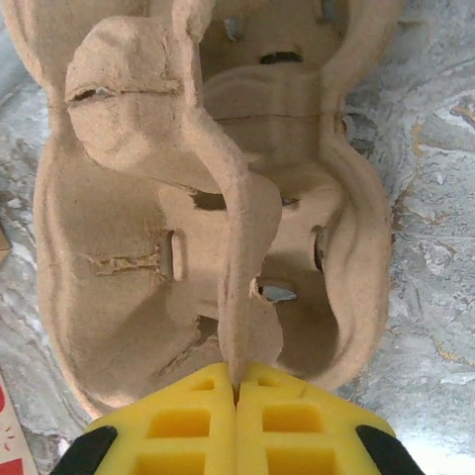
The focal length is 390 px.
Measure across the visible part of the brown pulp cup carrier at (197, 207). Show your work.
Real size ≈ 11.9 cm
Opposite edges: (35, 207), (388, 207)
Size in pixels = 388 − 35 = 353 px
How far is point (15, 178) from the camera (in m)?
0.299
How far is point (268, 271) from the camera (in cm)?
19.3
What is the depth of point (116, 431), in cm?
6.2
